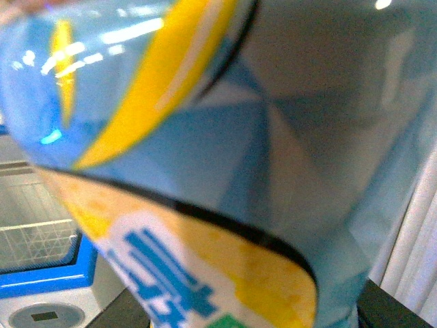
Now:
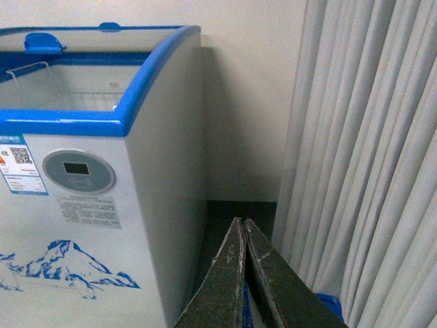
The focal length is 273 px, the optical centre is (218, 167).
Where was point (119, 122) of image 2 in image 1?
[83, 276]
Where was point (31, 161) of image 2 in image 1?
out of view
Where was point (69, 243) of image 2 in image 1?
out of view
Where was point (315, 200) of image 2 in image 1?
hidden
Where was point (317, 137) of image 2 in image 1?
hidden
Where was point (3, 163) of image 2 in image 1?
out of view
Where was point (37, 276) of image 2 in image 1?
out of view
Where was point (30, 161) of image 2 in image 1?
out of view
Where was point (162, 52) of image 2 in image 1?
hidden
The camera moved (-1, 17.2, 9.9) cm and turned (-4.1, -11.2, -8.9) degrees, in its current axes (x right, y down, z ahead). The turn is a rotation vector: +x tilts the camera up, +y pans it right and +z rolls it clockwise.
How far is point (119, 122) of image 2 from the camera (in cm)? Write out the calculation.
Same point in image 1: (83, 276)
Lens distortion: small
Without the rotation = (83, 276) rotated by (4.1, 11.2, 8.9) degrees = (134, 231)
Parallax in y = 231 − 122 = 109 px
Pixels from centre = 231 − 167 = 64 px
Depth = (focal length × move down − pixels from centre × move ahead) ÷ parallax = (273 × 17.2 − 64 × 9.9) ÷ 109 = (4695.6 − 633.6) ÷ 109 = 4062 ÷ 109 = 37.3 cm
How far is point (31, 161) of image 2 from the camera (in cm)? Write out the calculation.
Same point in image 1: out of view, so can't triangulate
Depth by eye ≈ 41.8 cm
